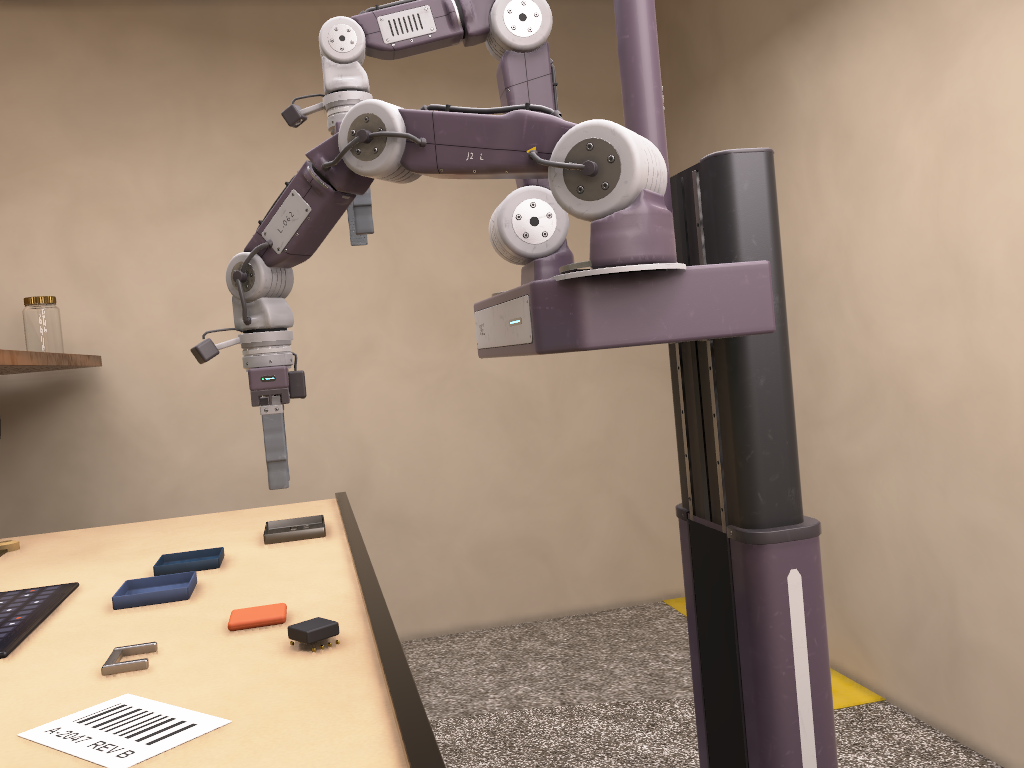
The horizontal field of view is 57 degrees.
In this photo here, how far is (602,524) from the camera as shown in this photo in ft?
13.31

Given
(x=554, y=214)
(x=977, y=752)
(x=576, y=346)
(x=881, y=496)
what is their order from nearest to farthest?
(x=576, y=346), (x=554, y=214), (x=977, y=752), (x=881, y=496)

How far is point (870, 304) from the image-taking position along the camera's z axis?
2727mm

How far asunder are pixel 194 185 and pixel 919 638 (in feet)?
9.73

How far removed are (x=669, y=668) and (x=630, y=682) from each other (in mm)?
178

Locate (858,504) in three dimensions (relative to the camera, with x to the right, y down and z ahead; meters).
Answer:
(1.050, 0.365, 2.886)

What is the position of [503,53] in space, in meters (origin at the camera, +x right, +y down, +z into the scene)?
(-0.012, -0.470, 1.355)

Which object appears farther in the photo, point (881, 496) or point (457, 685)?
point (457, 685)

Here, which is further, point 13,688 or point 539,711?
point 539,711

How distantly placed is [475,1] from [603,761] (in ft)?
6.69

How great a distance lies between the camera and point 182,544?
2.12 metres

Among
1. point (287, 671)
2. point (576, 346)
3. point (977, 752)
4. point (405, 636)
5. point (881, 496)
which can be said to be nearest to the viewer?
point (576, 346)

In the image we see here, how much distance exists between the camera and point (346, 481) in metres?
3.82

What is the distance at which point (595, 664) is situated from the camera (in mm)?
3394

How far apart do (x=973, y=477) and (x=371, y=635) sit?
68.19 inches

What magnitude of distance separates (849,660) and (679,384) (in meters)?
2.11

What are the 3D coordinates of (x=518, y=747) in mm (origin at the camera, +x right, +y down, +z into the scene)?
(19, 1049, 2748)

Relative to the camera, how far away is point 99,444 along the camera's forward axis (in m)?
3.62

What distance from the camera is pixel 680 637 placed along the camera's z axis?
3610mm

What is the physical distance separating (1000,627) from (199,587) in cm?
188.0

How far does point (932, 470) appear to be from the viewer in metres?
2.53

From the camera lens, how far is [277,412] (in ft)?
3.94
